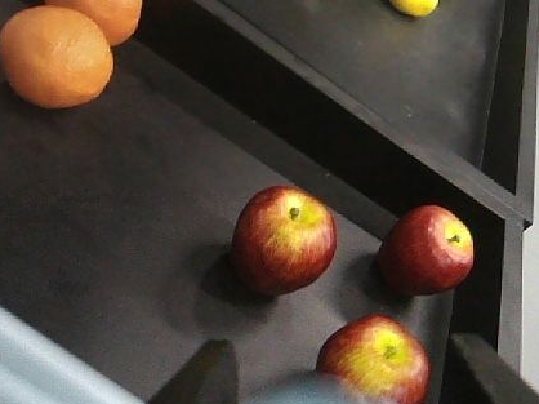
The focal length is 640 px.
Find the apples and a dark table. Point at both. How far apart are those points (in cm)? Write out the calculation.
Apples: at (284, 239), depth ~ 44.6 cm
Dark table: at (139, 171), depth ~ 51.3 cm
Gap across the image ~ 13.3 cm
Depth gap = 51.3 - 44.6 = 6.7 cm
Straight-line distance = sqrt(gap across the image**2 + depth gap**2) = sqrt(13.3**2 + 6.7**2) = 14.9 cm
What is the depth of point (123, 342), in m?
0.419
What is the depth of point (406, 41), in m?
0.899
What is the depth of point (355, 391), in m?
0.413
